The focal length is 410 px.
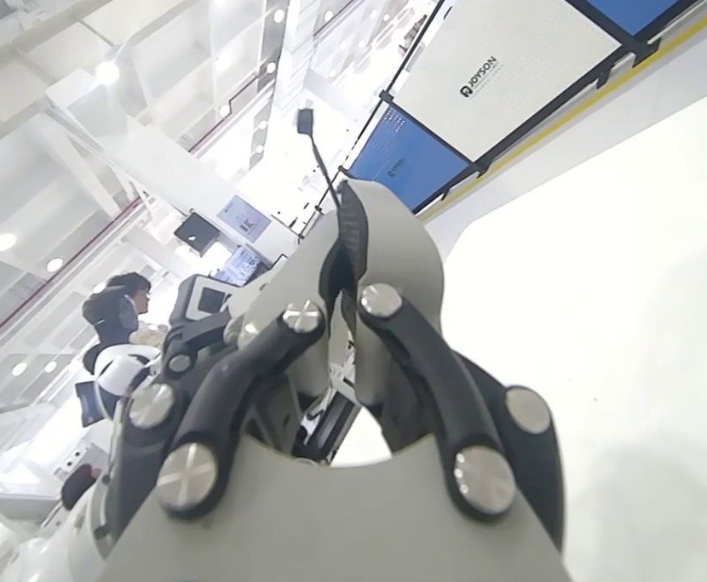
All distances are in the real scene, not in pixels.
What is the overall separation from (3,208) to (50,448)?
438.2 cm

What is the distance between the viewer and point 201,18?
5946 millimetres

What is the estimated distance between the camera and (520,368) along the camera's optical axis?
0.359 meters

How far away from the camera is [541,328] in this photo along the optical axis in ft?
1.189

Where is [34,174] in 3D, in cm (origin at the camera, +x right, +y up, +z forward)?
(-518.3, 194.5, 588.5)

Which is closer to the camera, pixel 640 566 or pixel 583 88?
pixel 640 566

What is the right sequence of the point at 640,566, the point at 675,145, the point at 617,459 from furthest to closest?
the point at 675,145 > the point at 617,459 > the point at 640,566

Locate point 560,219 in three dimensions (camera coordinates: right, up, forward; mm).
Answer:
(240, 87, 432)

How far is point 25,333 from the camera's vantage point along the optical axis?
23.749 feet

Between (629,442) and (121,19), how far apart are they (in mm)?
7143

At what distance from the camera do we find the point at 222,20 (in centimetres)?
627.7

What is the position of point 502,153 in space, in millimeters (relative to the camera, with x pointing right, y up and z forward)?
(1184, 1098, 2844)

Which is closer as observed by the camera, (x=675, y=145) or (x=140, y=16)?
(x=675, y=145)

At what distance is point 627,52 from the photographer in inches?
73.80

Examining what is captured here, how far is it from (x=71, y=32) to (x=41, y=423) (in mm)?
7100

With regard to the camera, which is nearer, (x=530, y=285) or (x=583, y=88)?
(x=530, y=285)

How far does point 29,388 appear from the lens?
7895 millimetres

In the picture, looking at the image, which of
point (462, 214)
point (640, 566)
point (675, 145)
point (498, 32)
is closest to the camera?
point (640, 566)

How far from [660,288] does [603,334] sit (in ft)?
0.165

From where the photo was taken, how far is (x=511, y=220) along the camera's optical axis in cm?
54.7

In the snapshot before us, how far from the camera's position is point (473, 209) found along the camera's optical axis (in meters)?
2.709

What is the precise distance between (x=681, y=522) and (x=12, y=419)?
10.071m

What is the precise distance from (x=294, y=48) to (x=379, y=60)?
5.795 ft
